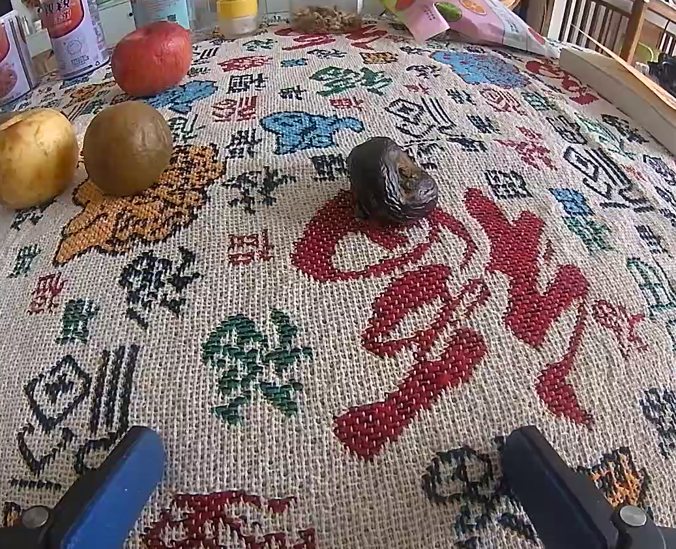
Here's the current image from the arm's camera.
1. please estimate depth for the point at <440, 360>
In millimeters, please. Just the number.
124
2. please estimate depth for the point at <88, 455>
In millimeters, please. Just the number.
98
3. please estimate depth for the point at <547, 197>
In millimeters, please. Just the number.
182
